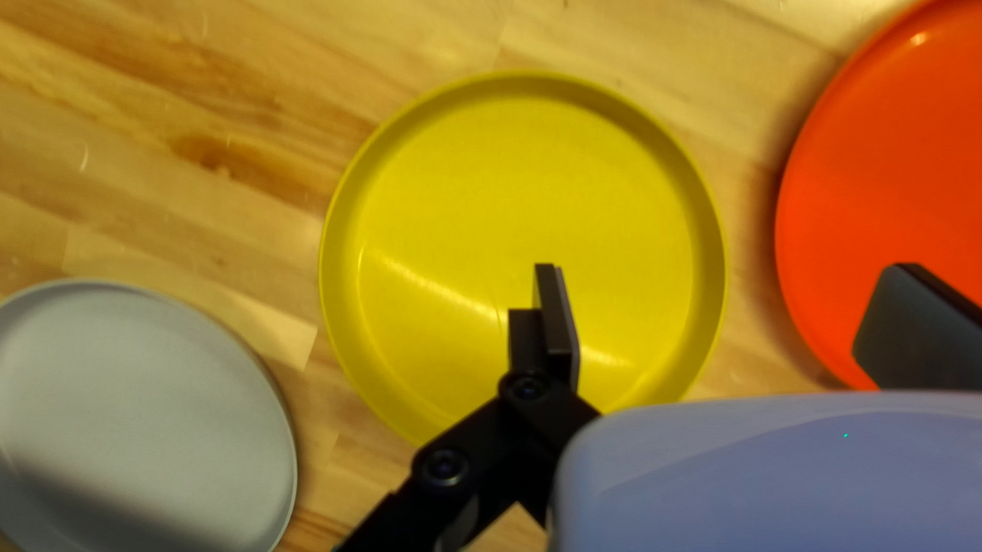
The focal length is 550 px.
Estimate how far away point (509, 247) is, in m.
0.35
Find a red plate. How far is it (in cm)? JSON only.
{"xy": [890, 185], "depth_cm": 32.1}
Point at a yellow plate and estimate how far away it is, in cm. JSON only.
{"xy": [513, 205], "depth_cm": 34.1}
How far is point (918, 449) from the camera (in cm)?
7.1
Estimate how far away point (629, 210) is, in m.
0.34
